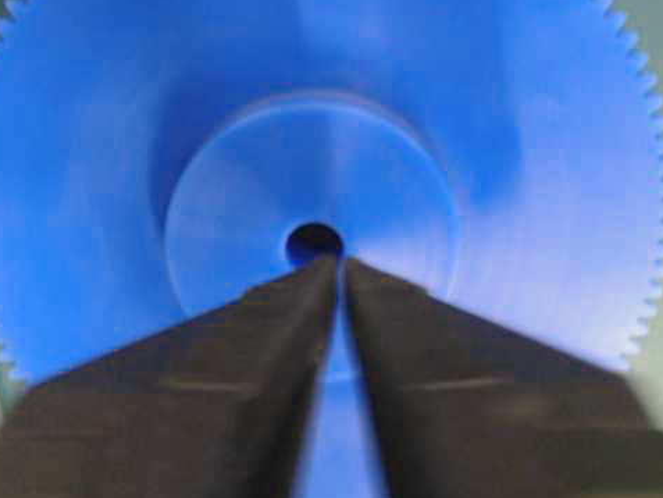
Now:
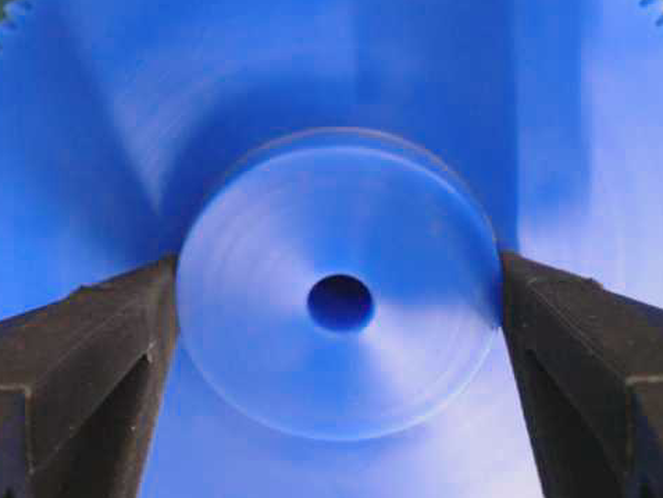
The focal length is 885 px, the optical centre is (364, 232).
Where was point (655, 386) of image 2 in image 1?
on the gripper
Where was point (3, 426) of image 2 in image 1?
on the gripper
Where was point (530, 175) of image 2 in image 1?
[479, 129]
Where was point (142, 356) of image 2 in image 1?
on the gripper
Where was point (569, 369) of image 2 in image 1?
on the gripper
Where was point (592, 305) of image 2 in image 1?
on the gripper
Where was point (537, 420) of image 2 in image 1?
on the gripper
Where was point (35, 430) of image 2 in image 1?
on the gripper
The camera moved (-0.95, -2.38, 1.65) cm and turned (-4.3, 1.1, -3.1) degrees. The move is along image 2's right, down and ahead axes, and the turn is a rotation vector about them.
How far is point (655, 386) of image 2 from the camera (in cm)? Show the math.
Same point in image 1: it moves with the camera, so can't triangulate
Estimated depth ≈ 9.8 cm
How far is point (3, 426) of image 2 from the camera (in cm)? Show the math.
Same point in image 1: it moves with the camera, so can't triangulate
Estimated depth ≈ 9.4 cm
